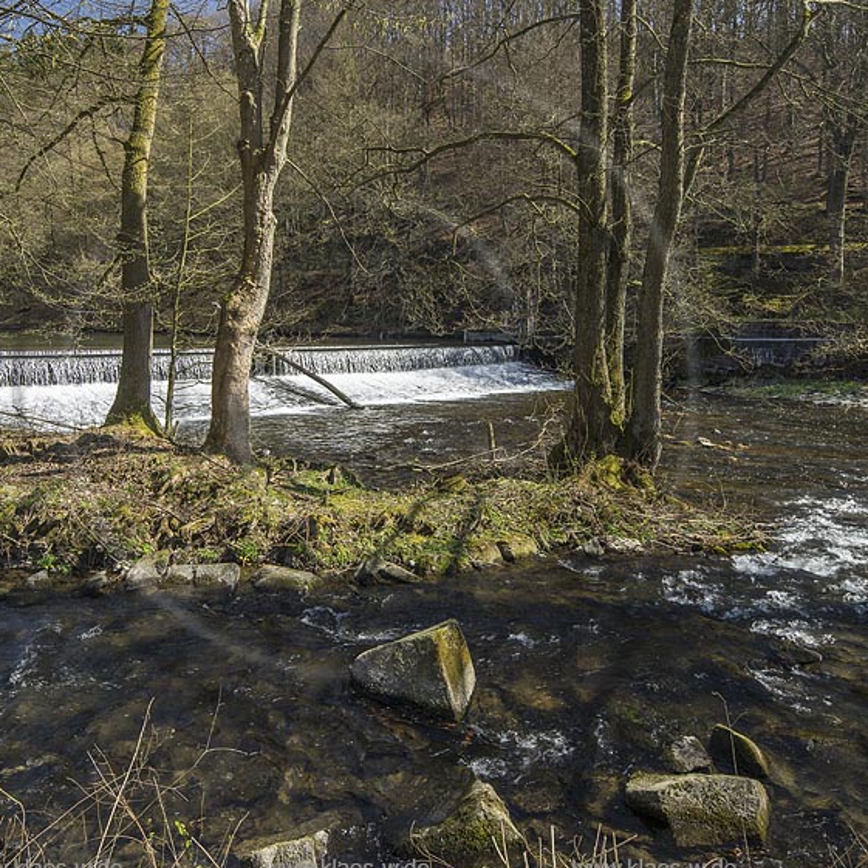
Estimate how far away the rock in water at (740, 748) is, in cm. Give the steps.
Endpoints: (708, 738), (771, 772)
Real size ≈ 34.0 cm
Size in pixels = √((771 − 708)² + (772 − 738)²) = 72 px
Focal length ≈ 810 px
Distance from the camera = focal length × real size / size in pixels = 810 × 34.0 / 72 = 382.5 cm
